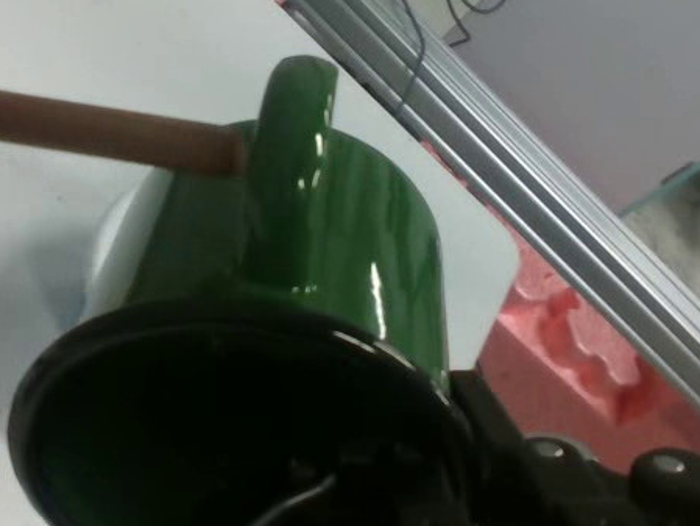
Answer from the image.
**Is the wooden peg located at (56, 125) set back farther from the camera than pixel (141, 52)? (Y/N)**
N

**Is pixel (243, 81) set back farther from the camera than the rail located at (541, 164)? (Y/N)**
N

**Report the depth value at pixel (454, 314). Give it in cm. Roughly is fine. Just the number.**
67

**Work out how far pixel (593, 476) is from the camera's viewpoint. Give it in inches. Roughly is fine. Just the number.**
5

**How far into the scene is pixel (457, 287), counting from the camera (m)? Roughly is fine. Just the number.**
0.69

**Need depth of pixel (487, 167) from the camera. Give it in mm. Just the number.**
928

